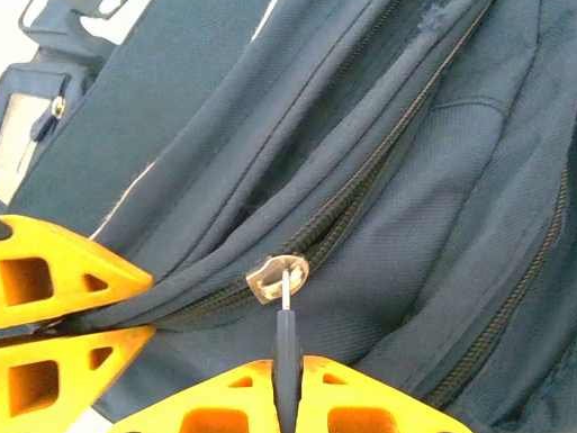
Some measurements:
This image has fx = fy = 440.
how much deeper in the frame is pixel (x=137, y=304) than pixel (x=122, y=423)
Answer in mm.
48
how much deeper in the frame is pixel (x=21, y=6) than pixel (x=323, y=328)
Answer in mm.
551
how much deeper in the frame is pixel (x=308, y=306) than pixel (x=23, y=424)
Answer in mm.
24
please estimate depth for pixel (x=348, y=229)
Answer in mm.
122
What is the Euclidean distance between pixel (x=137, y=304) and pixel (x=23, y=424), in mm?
36
